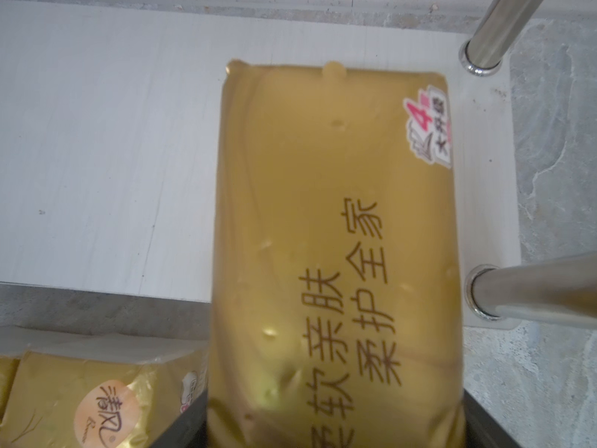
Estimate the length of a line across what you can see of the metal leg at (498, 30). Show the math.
Actual size ≈ 2.4 cm
Edges: (481, 20), (513, 40)
Size in the image = √((513 − 481)² + (40 − 20)²) = 38 px
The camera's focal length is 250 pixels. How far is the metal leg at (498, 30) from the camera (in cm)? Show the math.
Depth = focal length × actual size ÷ size in the image = 250 × 2.4 ÷ 38 = 15.8 cm
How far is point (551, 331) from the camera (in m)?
0.212
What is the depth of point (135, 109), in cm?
18.0
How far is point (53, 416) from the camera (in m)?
0.134
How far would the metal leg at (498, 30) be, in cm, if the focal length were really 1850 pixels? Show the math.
Depth = focal length × actual size ÷ size in the image = 1850 × 2.4 ÷ 38 = 116.8 cm
